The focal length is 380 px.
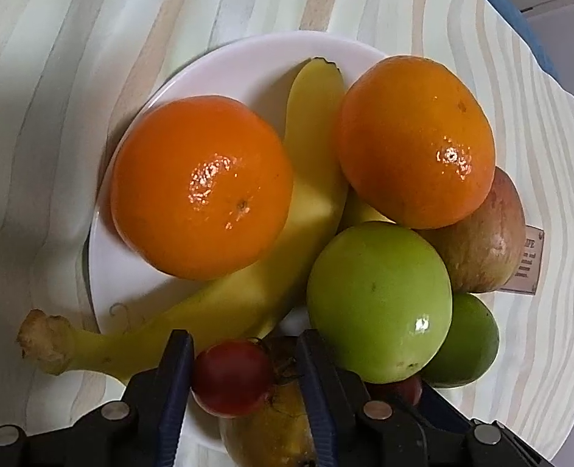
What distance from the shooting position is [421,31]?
203 mm

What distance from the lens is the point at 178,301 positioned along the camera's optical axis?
0.449 feet

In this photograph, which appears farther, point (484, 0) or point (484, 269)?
point (484, 0)

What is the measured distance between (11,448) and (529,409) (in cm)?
34.6

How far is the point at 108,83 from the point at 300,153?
76 mm

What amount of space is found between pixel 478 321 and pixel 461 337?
0.014 metres

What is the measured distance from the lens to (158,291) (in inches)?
5.30

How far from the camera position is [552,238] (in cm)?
25.1

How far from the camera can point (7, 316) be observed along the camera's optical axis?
0.096m

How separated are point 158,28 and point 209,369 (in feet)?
0.386

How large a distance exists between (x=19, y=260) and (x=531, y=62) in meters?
0.424

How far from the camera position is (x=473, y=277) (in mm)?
158

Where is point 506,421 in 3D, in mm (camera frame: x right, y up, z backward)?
(177, -143, -232)

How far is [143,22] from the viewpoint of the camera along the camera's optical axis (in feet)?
0.355

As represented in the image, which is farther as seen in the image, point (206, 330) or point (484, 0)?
point (484, 0)

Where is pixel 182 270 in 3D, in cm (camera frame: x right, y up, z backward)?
(-3.3, -1.2, -11.7)

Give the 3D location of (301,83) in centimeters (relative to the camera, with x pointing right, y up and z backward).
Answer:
(0.7, 6.2, -14.9)

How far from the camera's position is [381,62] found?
0.120 meters

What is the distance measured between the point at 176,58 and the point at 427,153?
9.5 cm

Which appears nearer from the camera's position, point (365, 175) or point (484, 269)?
point (365, 175)

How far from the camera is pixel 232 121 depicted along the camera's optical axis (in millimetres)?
111

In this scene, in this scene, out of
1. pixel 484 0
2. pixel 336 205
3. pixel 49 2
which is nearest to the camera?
pixel 49 2

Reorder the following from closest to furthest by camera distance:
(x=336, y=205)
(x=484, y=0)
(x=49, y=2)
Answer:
(x=49, y=2) → (x=336, y=205) → (x=484, y=0)
